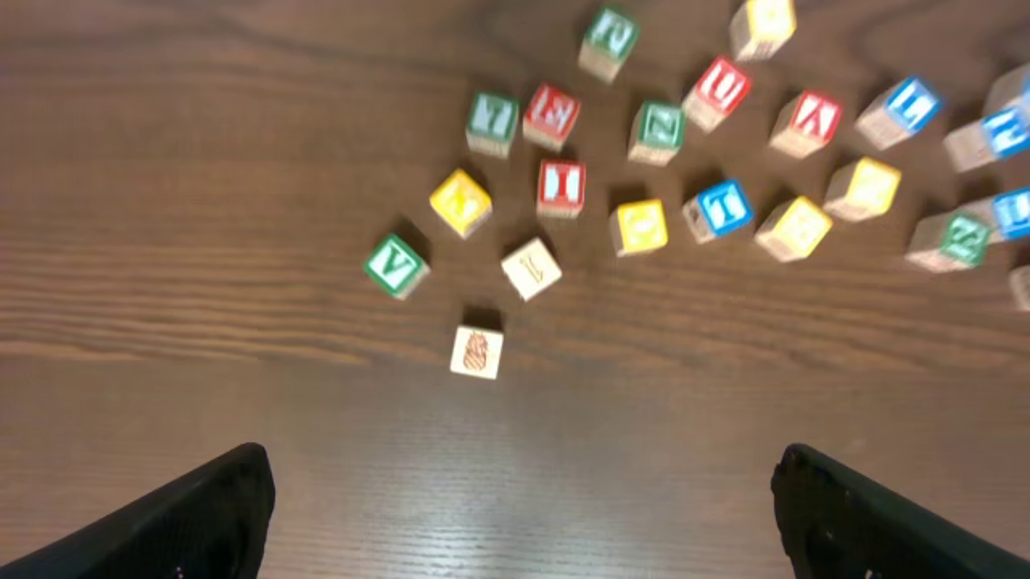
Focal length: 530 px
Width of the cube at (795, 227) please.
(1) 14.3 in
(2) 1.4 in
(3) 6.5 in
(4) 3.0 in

2

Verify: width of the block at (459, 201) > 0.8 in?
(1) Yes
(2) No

1

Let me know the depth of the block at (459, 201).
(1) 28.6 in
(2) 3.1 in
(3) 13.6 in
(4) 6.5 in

3

